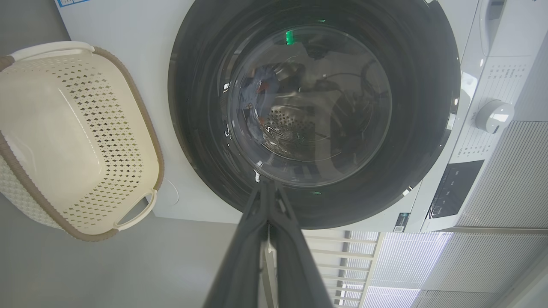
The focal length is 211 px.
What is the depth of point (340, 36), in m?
0.336
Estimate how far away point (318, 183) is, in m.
0.435
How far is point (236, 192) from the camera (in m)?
0.436
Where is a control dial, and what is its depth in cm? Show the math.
Position in the image: (494, 116)
Edge pixels: (487, 132), (501, 101)
Size in the image = √((501 - 487)² + (132 - 101)²) = 34 px
Physical size ≈ 5.0 cm
Depth = focal length × physical size / size in the image = 211 × 5.0 / 34 = 31.0 cm
